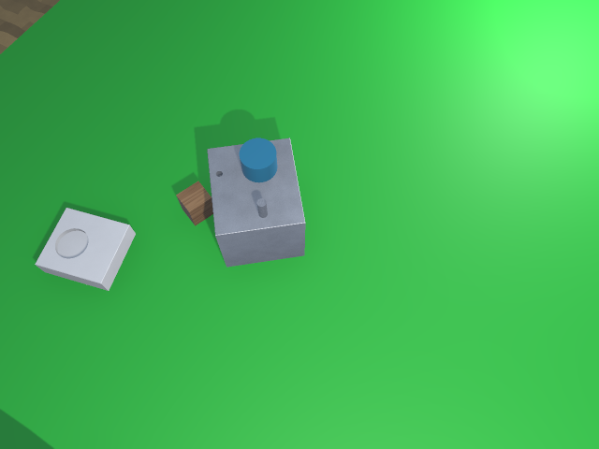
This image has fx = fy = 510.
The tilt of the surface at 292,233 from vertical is 0°.
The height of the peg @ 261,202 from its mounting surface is 22 millimetres.
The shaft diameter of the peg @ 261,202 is 8 millimetres.
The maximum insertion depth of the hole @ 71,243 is 6 millimetres.
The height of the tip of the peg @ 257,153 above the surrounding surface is 23 millimetres.
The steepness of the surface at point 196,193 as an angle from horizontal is 0°.
